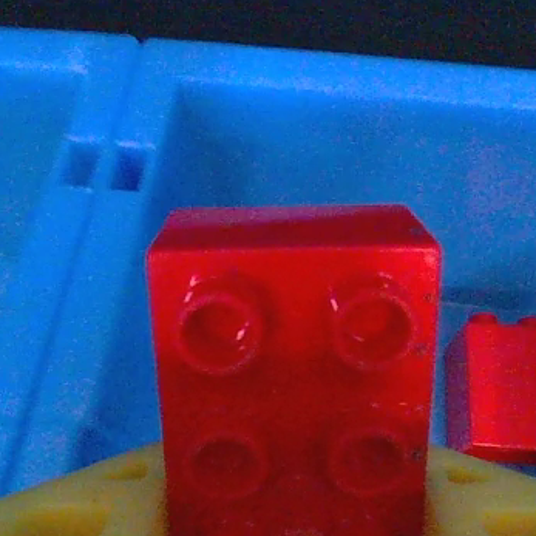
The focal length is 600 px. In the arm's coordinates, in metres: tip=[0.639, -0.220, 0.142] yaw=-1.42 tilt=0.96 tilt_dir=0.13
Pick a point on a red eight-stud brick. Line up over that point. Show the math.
Red eight-stud brick: pixel (291, 411)
Spot straight below the gripper: (295, 476)
Gap right in the image ~ -0.001 m
Gap up in the image ~ 0.003 m
Image right, in the arm's axes = (cos(yaw), sin(yaw)) = (cos(-1.42), sin(-1.42)) = (0.150, -0.989)
Image up, in the arm's axes = (-sin(yaw), cos(yaw)) = (0.989, 0.150)
Move = gap right * image right + gap up * image up = -0.001 * (0.150, -0.989) + 0.003 * (0.989, 0.150) = (0.003, 0.001) m
New position = tip + move = (0.639, -0.220) + (0.003, 0.001) = (0.642, -0.219) m
Length of the move = sqrt(0.003**2 + 0.001**2) = 0.003 m
Lined up already (within 0.02 m)? 0.003 < 0.02, so yes
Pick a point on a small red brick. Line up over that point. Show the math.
Small red brick: pixel (512, 388)
Spot straight below the gripper: (295, 476)
Gap right in the image ~ 0.069 m
Gap up in the image ~ 0.037 m
Image right, in the arm's axes = (cos(yaw), sin(yaw)) = (cos(-1.42), sin(-1.42)) = (0.150, -0.989)
Image up, in the arm's axes = (-sin(yaw), cos(yaw)) = (0.989, 0.150)
Move = gap right * image right + gap up * image up = 0.069 * (0.150, -0.989) + 0.037 * (0.989, 0.150) = (0.047, -0.063) m
New position = tip + move = (0.639, -0.220) + (0.047, -0.063) = (0.686, -0.283) m
Length of the move = sqrt(0.047**2 + (-0.063)**2) = 0.079 m
Lined up already (within 0.02 m)? 0.079 >= 0.02, so no
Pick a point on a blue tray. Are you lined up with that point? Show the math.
Blue tray: pixel (411, 118)
Spot straight below the gripper: (295, 476)
Gap right in the image ~ 0.027 m
Gap up in the image ~ 0.079 m
Image right, in the arm's axes = (cos(yaw), sin(yaw)) = (cos(-1.42), sin(-1.42)) = (0.150, -0.989)
Image up, in the arm's axes = (-sin(yaw), cos(yaw)) = (0.989, 0.150)
Move = gap right * image right + gap up * image up = 0.027 * (0.150, -0.989) + 0.079 * (0.989, 0.150) = (0.082, -0.015) m
New position = tip + move = (0.639, -0.220) + (0.082, -0.015) = (0.721, -0.235) m
Length of the move = sqrt(0.082**2 + (-0.015)**2) = 0.083 m
Lined up (within 0.02 m)? 0.083 >= 0.02, so no
